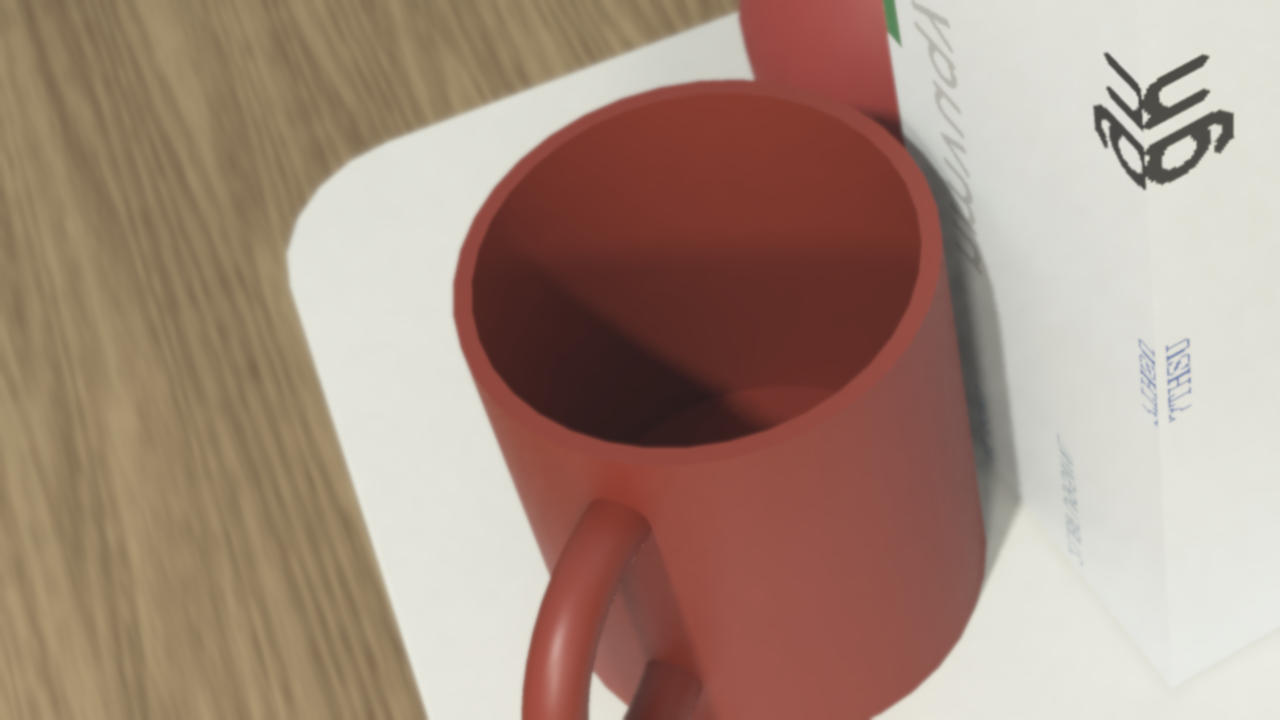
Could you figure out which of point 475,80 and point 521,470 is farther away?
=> Point 475,80.
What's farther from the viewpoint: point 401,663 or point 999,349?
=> Point 401,663.
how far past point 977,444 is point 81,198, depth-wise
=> Approximately 528 millimeters.
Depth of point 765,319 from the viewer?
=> Approximately 460 millimeters.
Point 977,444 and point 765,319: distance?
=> Approximately 44 millimeters.
